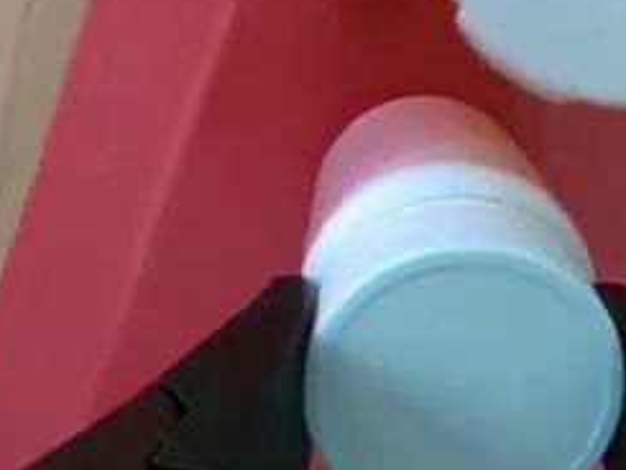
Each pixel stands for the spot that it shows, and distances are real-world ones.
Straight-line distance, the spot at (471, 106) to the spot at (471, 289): 3.0 inches.
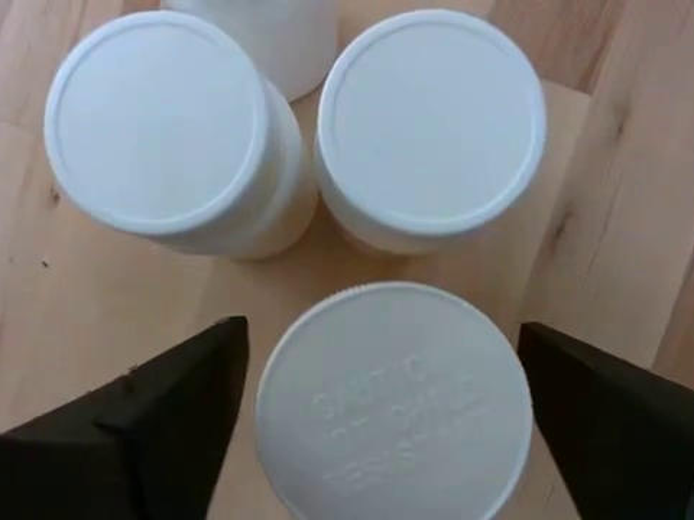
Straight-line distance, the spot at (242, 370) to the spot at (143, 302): 2.3 inches.
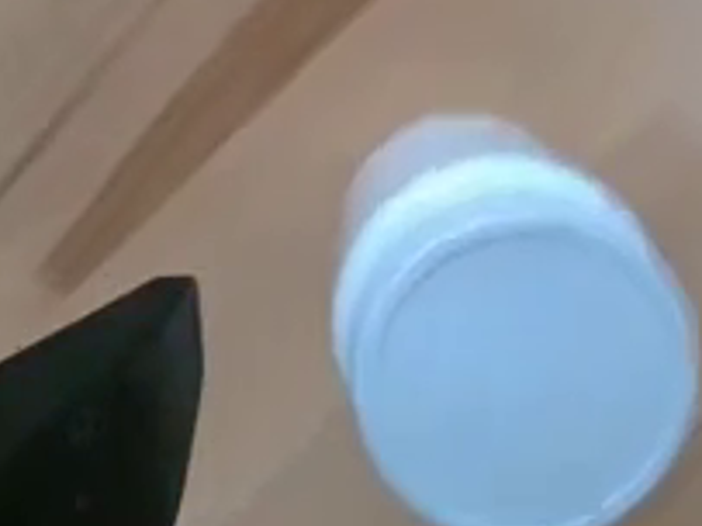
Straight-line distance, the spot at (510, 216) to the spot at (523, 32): 2.9 inches.
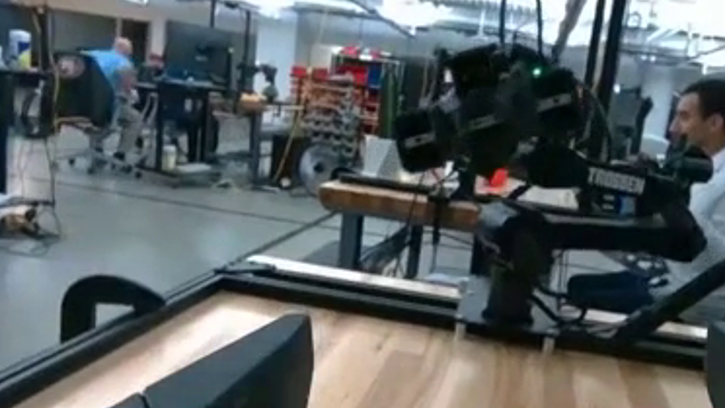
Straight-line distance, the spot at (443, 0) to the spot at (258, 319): 181.0 inches.
